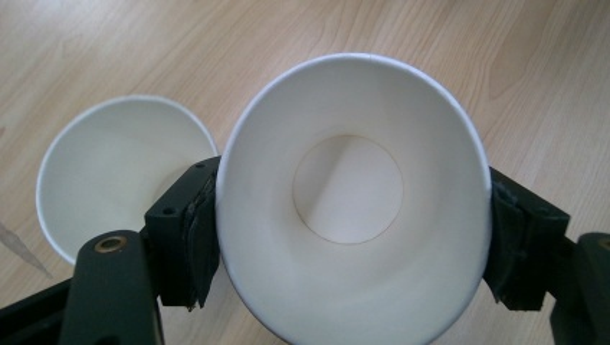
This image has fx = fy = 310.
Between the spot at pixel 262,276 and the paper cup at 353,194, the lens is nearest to the spot at pixel 262,276.
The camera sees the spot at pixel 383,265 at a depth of 0.108 m.
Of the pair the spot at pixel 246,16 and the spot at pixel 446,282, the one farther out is the spot at pixel 246,16.
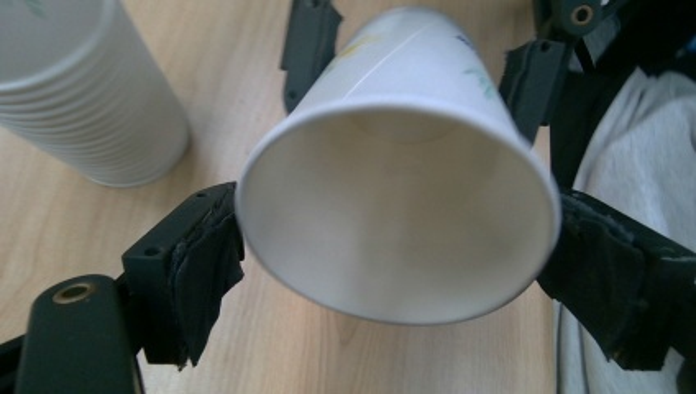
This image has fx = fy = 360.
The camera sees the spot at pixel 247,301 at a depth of 0.204 m.
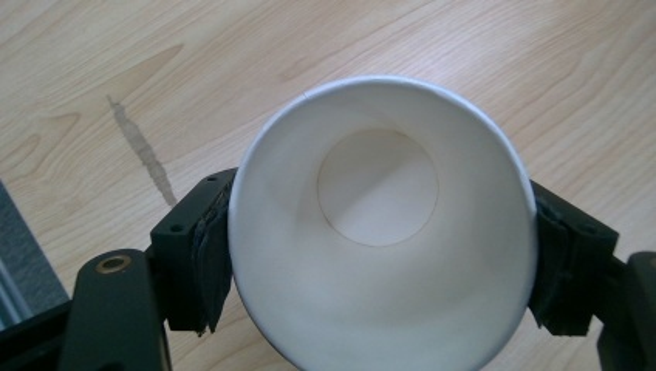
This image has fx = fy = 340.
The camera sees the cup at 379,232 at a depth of 0.119 m.
